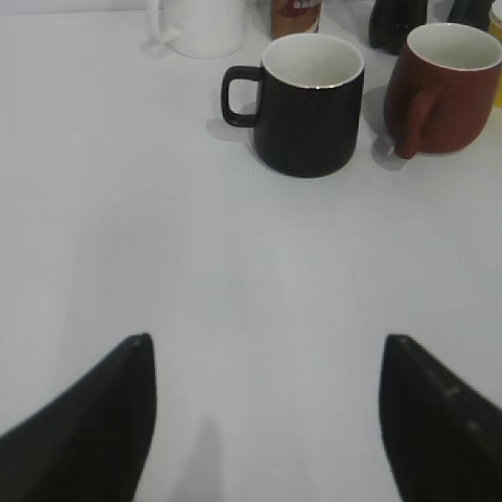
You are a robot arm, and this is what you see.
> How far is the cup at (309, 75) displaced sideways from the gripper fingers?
Laterally, the cup at (309, 75) lies away from the gripper tips by 42 millimeters right.
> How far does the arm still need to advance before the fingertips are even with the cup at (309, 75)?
The axial distance from the jaws to the cup at (309, 75) is 361 millimeters.
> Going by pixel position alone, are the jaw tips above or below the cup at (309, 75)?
The jaw tips appear below the cup at (309, 75) in the image.
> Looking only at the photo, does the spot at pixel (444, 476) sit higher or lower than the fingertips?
In the photo, the spot at pixel (444, 476) appears lower than the fingertips.
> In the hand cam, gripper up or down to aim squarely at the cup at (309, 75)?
Aiming the end effector at the cup at (309, 75) requires, in the camera image, a move up.
